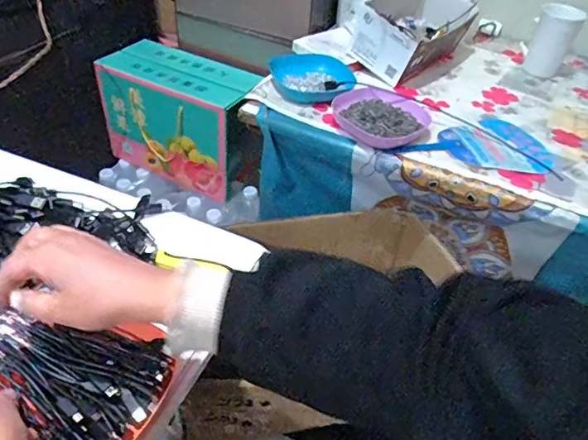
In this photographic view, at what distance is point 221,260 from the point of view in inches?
22.12

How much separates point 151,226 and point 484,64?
0.75 m

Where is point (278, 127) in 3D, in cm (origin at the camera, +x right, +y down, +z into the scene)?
(-2.4, -14.5, 75.2)

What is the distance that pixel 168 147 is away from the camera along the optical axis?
3.292 feet

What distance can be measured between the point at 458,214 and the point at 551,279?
0.568 ft

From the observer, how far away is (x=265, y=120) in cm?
75.1

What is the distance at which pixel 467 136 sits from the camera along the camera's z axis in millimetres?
748

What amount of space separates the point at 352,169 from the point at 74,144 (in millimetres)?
649

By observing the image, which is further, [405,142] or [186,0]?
[186,0]

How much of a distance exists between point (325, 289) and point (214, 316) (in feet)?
0.28

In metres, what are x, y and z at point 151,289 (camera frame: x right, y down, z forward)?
(-0.101, 0.050, 0.339)

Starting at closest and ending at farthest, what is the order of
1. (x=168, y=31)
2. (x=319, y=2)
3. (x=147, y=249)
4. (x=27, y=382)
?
(x=27, y=382) → (x=147, y=249) → (x=319, y=2) → (x=168, y=31)

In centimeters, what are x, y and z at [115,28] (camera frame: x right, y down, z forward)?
(-37.5, -40.3, 100.6)

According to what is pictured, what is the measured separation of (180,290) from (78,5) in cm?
85.6

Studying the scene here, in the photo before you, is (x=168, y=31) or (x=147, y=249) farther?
(x=168, y=31)

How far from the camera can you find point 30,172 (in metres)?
0.66

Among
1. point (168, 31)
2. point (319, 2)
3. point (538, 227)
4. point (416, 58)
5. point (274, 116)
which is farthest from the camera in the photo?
point (168, 31)

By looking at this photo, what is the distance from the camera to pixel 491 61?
97.4cm

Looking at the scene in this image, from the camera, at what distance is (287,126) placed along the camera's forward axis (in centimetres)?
74.4

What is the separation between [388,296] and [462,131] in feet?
1.62

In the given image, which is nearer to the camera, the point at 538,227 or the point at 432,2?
the point at 538,227

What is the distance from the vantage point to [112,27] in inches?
39.49

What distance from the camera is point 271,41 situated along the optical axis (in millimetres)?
962
